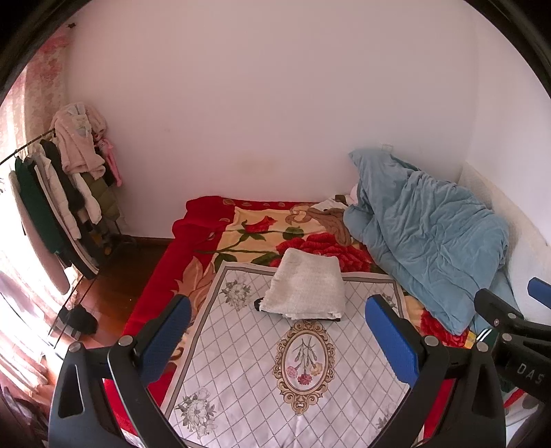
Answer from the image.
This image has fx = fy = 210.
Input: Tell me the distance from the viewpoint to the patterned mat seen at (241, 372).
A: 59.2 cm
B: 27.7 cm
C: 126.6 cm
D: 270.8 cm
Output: A: 59.2 cm
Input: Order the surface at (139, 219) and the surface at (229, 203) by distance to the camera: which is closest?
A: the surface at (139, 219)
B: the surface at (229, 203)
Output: B: the surface at (229, 203)
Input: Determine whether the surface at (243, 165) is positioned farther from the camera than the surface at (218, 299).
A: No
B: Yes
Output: B: Yes
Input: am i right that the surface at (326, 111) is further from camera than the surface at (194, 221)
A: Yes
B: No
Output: B: No
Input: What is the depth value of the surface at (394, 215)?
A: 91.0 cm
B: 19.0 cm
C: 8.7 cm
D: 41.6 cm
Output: A: 91.0 cm
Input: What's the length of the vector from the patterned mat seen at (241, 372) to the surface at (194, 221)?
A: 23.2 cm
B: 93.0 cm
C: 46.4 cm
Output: B: 93.0 cm
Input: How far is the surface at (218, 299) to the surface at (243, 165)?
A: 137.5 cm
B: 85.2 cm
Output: B: 85.2 cm
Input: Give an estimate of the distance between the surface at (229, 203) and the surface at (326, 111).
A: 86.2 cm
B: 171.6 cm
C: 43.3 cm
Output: A: 86.2 cm
